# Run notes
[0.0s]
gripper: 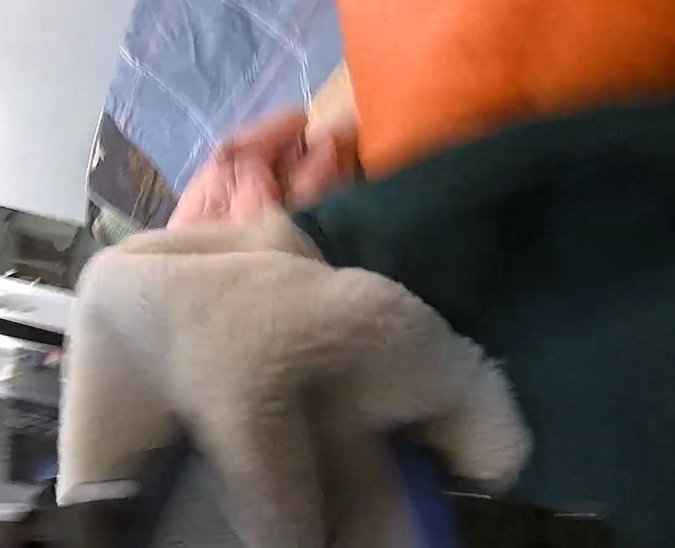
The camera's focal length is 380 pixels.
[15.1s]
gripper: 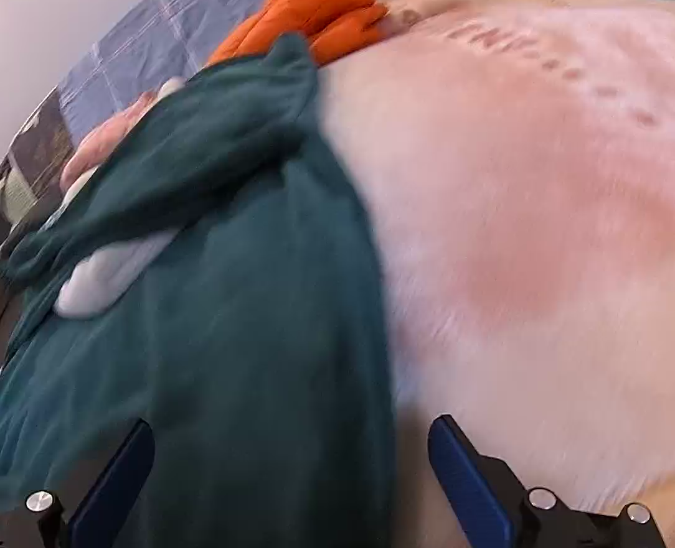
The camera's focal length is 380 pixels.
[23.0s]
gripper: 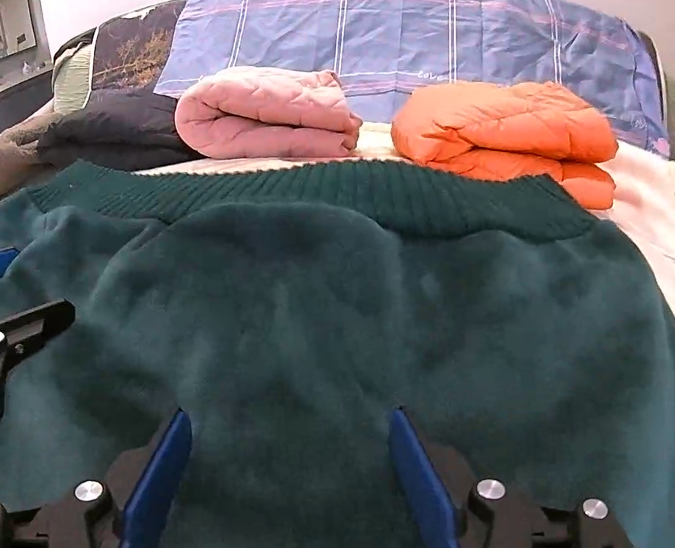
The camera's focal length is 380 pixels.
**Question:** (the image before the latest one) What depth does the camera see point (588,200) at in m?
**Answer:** ~0.13 m

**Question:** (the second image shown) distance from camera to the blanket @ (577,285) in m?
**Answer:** ~0.11 m

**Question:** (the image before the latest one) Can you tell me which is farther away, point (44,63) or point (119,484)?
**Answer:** point (44,63)

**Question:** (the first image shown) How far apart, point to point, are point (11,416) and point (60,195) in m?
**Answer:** ~3.32 m

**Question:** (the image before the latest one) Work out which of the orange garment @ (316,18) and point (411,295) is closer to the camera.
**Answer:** point (411,295)

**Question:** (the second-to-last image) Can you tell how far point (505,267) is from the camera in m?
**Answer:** ~0.13 m

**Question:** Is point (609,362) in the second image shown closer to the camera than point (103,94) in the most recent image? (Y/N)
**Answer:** Y

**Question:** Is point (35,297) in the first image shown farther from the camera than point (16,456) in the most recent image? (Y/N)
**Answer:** Y

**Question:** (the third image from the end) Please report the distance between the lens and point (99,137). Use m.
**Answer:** ~1.07 m

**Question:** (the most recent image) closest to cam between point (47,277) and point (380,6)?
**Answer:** point (47,277)

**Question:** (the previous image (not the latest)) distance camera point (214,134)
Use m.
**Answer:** ~0.26 m

